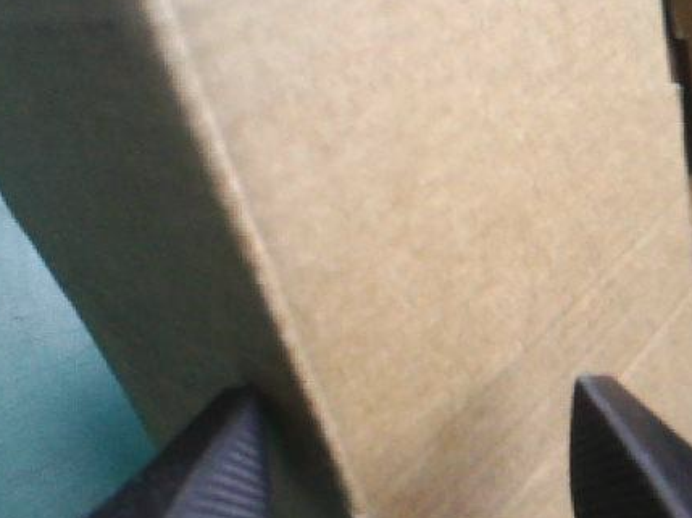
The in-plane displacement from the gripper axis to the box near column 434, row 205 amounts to 0.2 centimeters to the right and 3.3 centimeters up.
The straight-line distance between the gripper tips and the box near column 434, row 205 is 3.5 centimeters.
